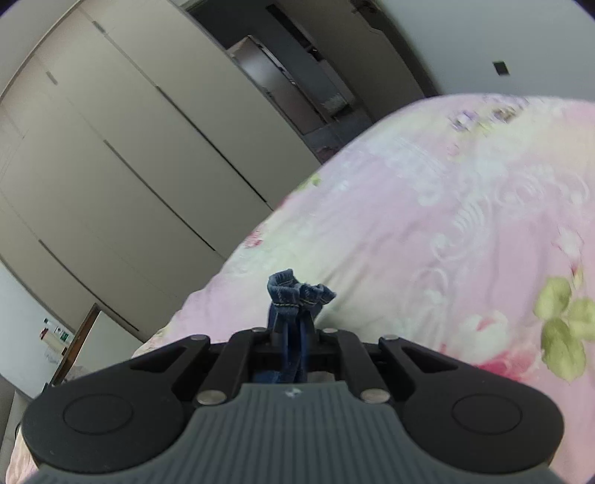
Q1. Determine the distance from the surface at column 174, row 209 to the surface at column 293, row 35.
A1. Approximately 3.41 meters.

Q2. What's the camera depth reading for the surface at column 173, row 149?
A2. Approximately 1.37 meters.

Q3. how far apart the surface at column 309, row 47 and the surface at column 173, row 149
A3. Approximately 3.21 meters.

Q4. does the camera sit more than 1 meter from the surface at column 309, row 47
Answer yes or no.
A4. Yes.

